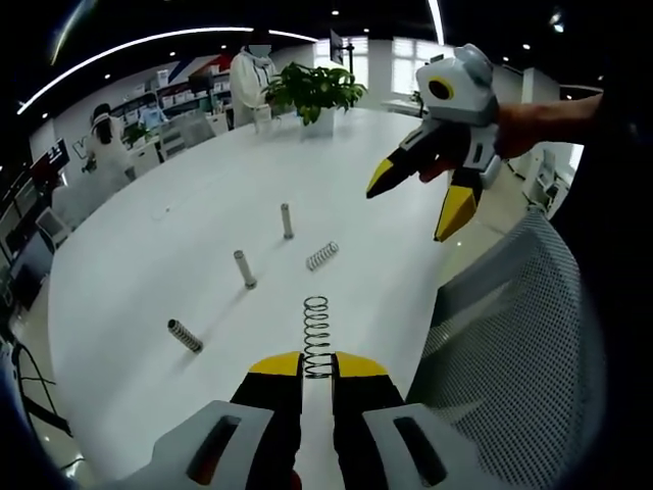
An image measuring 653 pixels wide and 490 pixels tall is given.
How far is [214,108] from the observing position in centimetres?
301.4

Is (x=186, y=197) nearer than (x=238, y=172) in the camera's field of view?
Yes

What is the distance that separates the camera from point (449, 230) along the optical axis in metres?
0.143

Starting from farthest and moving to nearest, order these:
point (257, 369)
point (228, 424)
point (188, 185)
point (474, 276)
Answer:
point (188, 185) → point (474, 276) → point (257, 369) → point (228, 424)

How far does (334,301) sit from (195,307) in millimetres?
183

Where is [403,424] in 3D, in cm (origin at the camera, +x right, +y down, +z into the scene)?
(2.6, 5.5, 5.0)

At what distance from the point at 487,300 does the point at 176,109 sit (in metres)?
5.825

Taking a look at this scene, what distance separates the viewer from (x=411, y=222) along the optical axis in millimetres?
363

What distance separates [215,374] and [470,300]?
11.84 inches

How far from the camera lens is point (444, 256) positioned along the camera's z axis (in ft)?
0.988

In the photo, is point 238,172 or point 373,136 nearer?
point 238,172

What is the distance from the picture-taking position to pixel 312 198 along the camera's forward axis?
42.4cm

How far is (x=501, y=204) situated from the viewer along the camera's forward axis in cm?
197.6

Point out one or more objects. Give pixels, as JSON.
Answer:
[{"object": "mesh chair", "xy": [509, 338]}]

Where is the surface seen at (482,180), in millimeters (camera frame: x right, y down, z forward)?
(130, -60, 132)

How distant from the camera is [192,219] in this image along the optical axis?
39.4cm

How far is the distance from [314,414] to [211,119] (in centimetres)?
351.6

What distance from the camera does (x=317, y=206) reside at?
400mm
